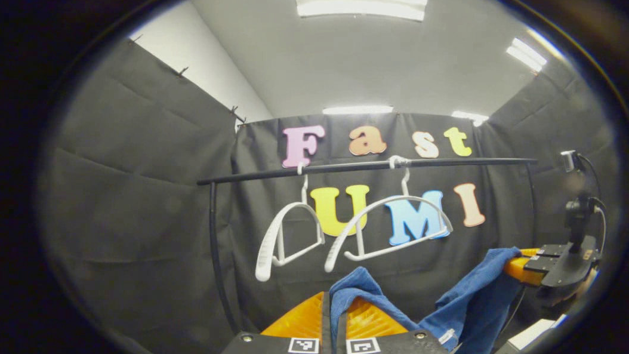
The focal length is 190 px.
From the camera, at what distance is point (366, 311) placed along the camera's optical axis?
93 millimetres

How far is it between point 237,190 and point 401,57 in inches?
93.43

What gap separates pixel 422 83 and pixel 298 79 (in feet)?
5.620

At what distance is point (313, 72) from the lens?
2.199 m

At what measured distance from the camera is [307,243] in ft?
3.039

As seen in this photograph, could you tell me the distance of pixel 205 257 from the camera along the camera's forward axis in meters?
0.821

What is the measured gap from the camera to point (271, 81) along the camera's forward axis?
2343 mm

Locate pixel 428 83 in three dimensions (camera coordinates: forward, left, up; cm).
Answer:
(200.5, -150.2, 151.1)

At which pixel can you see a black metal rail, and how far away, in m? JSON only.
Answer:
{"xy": [369, 167], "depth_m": 0.377}

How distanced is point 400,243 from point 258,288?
82.1cm

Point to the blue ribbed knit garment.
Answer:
(477, 309)

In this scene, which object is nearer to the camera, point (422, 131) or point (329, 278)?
point (329, 278)

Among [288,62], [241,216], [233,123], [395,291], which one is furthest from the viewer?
[288,62]

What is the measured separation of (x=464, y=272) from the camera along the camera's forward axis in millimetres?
660

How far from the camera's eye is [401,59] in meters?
1.763

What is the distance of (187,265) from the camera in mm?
697

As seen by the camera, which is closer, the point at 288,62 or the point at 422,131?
the point at 422,131

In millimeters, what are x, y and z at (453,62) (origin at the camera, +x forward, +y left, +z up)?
(1489, -1626, 1666)

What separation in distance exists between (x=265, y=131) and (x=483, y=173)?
4.823 ft
